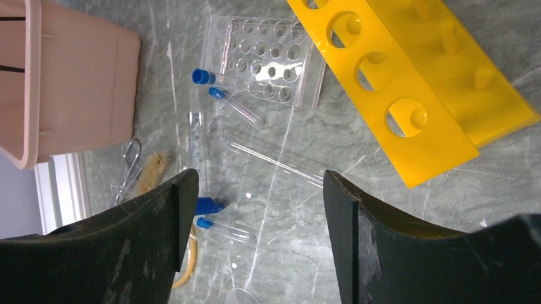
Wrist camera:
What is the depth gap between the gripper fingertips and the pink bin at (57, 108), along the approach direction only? Estimated 170 mm.
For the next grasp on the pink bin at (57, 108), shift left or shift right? Should be left.
